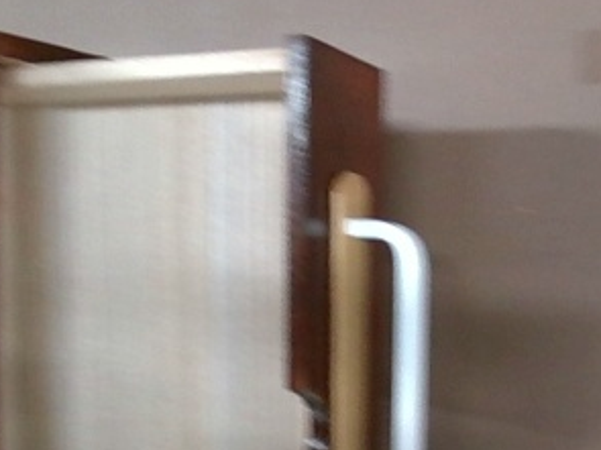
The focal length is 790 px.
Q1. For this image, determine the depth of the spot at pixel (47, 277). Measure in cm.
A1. Approximately 45.2 centimetres.

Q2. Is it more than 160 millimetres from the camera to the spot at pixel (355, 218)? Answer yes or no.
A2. Yes.

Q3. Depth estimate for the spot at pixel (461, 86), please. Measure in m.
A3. Approximately 0.468 metres.

